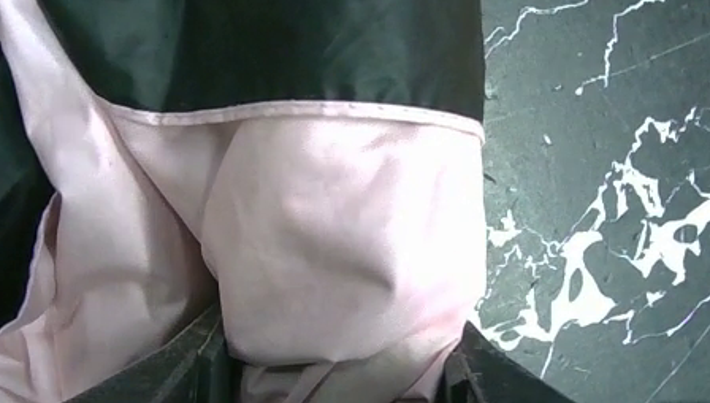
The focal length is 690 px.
How far does the camera sit from pixel 442,307? Roughly is fine. Reply in plain English.

The distance between the lens and pixel 442,307 is 0.11 m.

How far does the camera sit from pixel 217,324? Roughly is fine. Reply in plain English.

The distance between the lens and pixel 217,324 is 0.12 m.

How far does the camera sit from pixel 490,224? Roughly is fine. Reply in plain English.

The distance between the lens and pixel 490,224 is 0.19 m.

How far does the camera sit from pixel 707,18? Roughly is fine. Reply in plain English.

The distance between the lens and pixel 707,18 is 0.21 m.

How far does the camera sit from pixel 95,229? Roughly is fine. Reply in plain English.

The distance between the lens and pixel 95,229 is 0.12 m.

